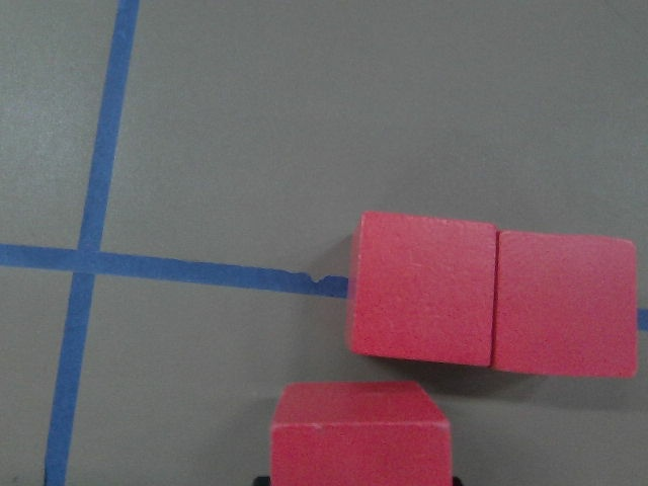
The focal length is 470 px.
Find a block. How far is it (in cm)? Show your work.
Location: (340, 434)
Edges: (271, 433), (450, 433)
Apparent size = 450 − 271 = 179 px
Real size ≈ 5.1 cm
Depth = focal length × real size ÷ apparent size = 470 × 5.1 ÷ 179 = 13.4 cm
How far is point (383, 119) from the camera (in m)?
0.224
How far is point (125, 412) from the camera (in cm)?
20.4
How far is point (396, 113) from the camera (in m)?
0.224
